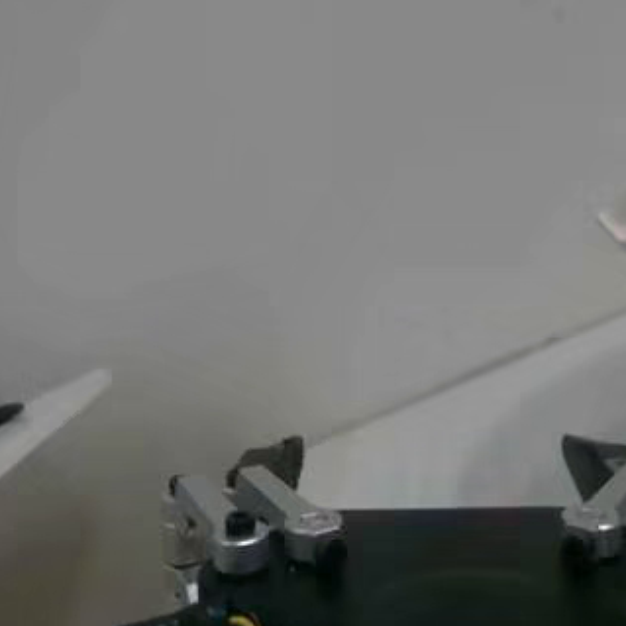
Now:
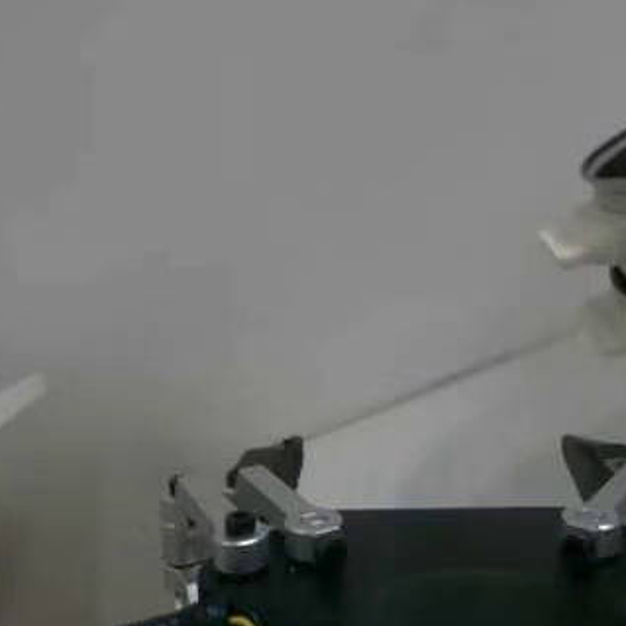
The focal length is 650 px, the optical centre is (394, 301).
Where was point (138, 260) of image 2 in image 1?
[194, 254]
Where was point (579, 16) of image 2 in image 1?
out of view
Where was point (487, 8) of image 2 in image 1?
out of view
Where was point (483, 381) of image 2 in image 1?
[537, 365]
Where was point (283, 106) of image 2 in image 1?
[330, 98]
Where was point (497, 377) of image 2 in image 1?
[551, 360]
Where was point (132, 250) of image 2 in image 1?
[188, 245]
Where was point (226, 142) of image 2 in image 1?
[276, 135]
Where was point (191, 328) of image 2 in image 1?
[247, 319]
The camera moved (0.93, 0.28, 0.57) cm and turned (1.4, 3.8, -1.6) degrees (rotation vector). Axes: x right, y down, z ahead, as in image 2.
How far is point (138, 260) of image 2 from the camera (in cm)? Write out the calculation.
Match in image 1: (194, 254)
Lens distortion: small
Corrected for the turn = (194, 254) rotated by (-1.4, -3.8, 1.6) degrees = (147, 263)
Parallax in x = 147 − 138 = 9 px, too small to triangulate
Depth by eye ≈ 69.8 cm
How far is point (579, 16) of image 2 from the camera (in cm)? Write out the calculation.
Match in image 1: out of view, so can't triangulate
Depth by eye ≈ 64.7 cm
